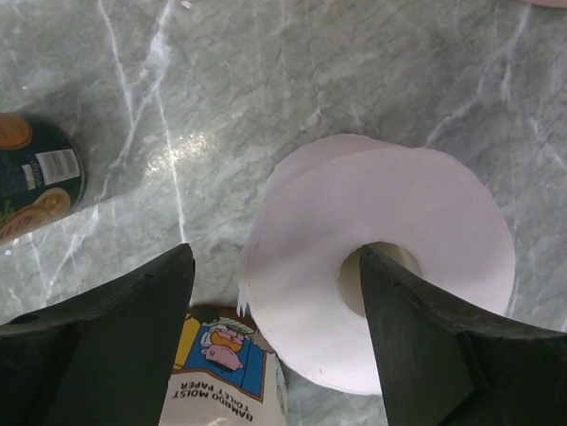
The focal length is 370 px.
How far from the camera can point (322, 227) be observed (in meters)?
0.145

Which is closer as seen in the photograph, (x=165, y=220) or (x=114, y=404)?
(x=114, y=404)

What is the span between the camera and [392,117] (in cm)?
23.4

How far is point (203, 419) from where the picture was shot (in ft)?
0.554

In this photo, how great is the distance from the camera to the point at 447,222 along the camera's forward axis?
14.5 cm

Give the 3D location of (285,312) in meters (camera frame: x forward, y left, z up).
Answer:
(0.154, -0.001, -0.041)

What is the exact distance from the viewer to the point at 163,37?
0.224 m

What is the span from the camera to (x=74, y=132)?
239 mm

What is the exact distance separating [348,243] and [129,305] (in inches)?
3.34

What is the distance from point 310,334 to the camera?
0.157 meters

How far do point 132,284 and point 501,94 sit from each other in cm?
23.9

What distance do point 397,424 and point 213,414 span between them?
104 mm

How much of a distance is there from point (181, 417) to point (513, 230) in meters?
0.234

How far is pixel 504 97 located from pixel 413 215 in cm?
14.4

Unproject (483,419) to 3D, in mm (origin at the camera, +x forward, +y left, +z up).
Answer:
(60, -33, -34)

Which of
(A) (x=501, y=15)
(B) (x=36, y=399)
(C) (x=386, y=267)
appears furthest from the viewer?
(A) (x=501, y=15)

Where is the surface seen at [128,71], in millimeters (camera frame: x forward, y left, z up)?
(229, 96, 88)

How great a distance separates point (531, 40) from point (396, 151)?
0.159 metres

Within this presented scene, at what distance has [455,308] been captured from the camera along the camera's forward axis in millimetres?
85

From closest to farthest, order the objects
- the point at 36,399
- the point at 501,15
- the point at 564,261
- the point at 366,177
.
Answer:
the point at 36,399
the point at 366,177
the point at 501,15
the point at 564,261

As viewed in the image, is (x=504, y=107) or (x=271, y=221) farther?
(x=504, y=107)

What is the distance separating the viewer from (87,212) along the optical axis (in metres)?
0.252

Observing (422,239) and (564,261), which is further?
(564,261)
